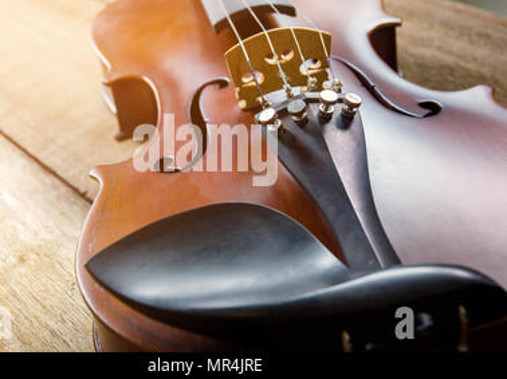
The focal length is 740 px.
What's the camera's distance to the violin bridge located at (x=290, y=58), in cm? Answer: 27.2 cm
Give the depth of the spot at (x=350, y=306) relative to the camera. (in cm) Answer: 19.0 cm
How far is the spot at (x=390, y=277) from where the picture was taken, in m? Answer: 0.190 m
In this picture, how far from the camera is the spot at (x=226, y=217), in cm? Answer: 21.9 cm
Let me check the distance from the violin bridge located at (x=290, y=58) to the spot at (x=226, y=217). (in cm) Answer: 8.1 cm
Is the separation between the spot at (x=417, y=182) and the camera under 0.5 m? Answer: Yes
